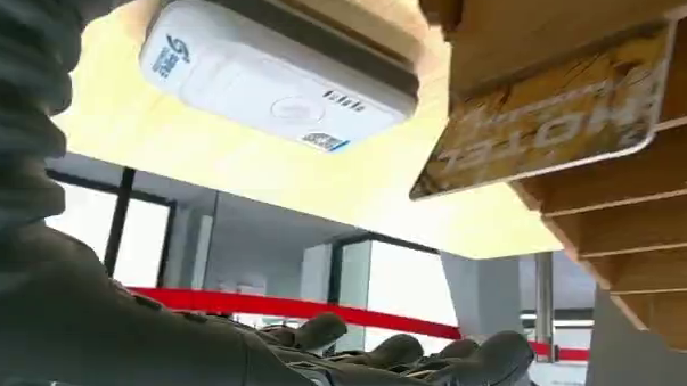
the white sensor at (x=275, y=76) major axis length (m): 0.123
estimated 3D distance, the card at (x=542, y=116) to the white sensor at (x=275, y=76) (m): 0.162
